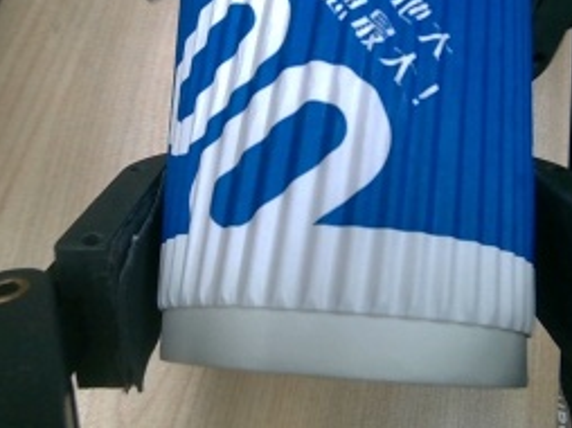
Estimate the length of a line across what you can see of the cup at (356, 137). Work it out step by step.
Actual size ≈ 5.2 cm
Endpoints: (172, 137), (530, 137)
Apparent size = 530 - 172 = 358 px
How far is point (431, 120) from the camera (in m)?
0.06
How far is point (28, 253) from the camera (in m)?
0.15
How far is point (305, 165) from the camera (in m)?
0.06
